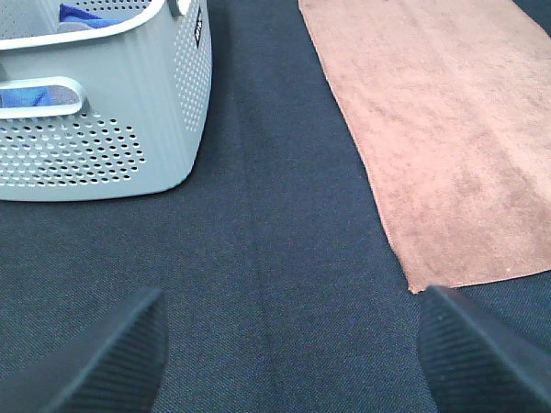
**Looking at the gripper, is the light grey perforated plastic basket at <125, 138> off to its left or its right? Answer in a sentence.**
The lateral correction needed for the light grey perforated plastic basket at <125, 138> is to the left.

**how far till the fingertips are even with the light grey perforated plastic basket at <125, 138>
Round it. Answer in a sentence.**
Moving straight along its axis, the tool tip reaches the level of the light grey perforated plastic basket at <125, 138> after 11 in.

